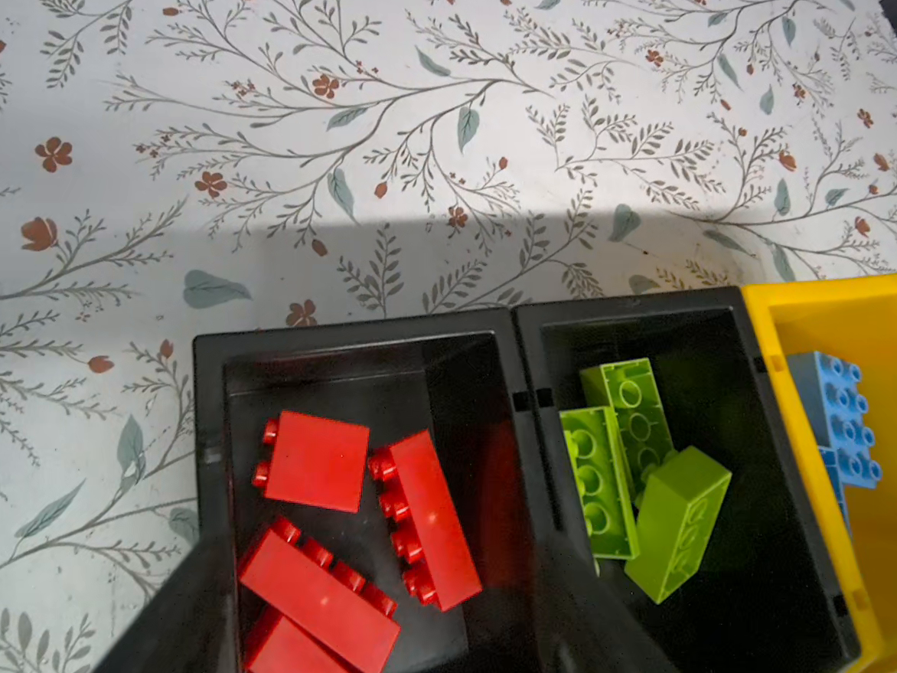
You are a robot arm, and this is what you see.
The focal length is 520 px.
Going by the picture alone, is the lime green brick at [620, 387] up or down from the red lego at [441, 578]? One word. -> Up.
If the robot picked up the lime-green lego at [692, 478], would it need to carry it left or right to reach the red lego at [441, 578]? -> Left.
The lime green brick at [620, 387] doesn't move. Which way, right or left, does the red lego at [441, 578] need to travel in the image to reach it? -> Right.
